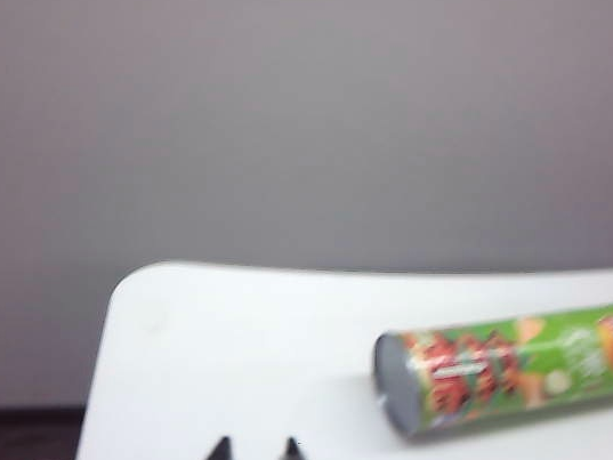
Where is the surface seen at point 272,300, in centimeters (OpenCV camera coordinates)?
(-3.0, 6.3, 45.5)

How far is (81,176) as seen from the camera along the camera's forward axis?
78.0 centimetres

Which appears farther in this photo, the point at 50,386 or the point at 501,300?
the point at 50,386

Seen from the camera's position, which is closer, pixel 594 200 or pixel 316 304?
pixel 316 304

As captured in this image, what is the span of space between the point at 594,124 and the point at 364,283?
57.2 centimetres

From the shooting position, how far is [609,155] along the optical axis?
87.0 centimetres

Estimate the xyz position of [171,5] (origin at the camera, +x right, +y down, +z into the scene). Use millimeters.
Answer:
(-171, -285, 671)

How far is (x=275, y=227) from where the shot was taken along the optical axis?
0.872 m

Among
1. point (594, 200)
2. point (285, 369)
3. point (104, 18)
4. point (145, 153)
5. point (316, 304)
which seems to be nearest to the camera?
point (285, 369)

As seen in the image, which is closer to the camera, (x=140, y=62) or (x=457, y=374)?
(x=457, y=374)

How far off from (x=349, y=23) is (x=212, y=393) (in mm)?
537

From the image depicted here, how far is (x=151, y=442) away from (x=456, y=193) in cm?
68.4

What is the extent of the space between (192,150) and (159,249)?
192 millimetres

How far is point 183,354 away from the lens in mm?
390

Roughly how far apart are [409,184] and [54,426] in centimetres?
87.0

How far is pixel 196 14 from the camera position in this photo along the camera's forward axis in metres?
0.681

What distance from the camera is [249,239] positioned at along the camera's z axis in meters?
0.879

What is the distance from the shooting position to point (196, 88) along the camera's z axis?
28.75 inches

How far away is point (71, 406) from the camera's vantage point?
1057 millimetres

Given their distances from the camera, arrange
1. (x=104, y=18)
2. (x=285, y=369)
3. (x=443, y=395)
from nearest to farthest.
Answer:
(x=443, y=395)
(x=285, y=369)
(x=104, y=18)

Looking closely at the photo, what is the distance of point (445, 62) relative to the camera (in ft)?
2.460

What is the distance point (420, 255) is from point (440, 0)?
0.427 meters

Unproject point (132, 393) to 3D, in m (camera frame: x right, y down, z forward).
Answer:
(-0.120, 0.113, 0.356)
